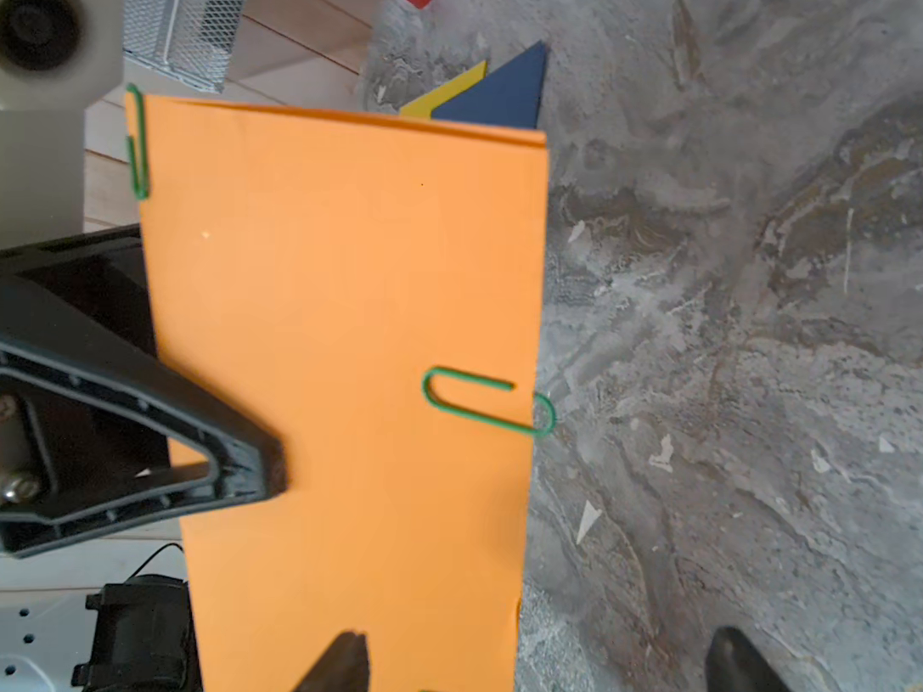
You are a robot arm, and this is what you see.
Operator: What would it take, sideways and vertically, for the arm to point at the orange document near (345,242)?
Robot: 3.9 cm left; 5.4 cm up
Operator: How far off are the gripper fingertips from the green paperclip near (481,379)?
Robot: 4.9 cm
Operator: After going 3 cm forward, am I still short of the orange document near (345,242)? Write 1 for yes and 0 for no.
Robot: 1
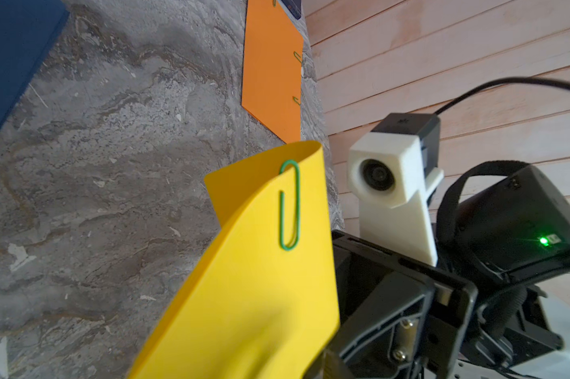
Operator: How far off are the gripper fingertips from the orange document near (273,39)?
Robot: 42.3 cm
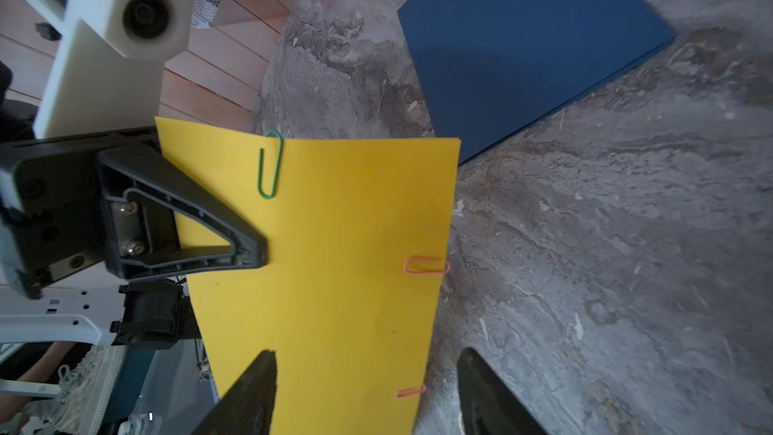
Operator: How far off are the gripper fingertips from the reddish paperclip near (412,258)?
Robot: 4.3 cm
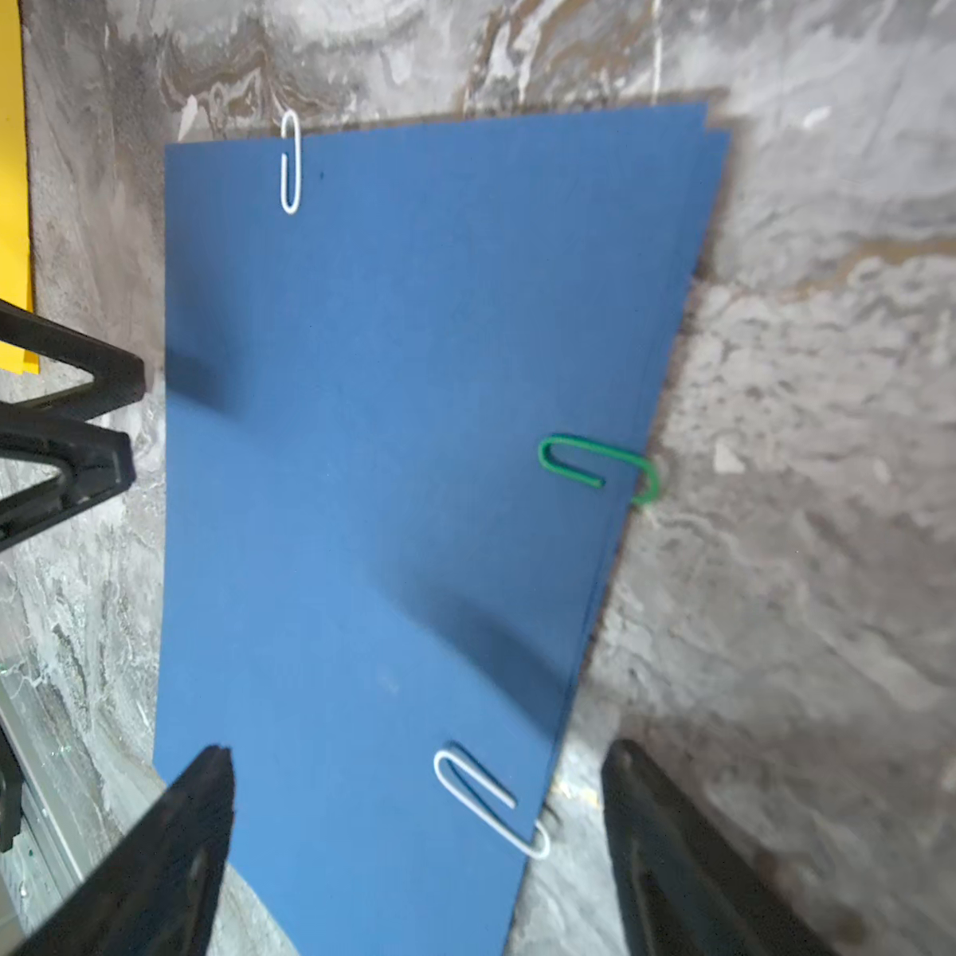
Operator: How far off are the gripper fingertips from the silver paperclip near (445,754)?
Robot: 2.9 cm
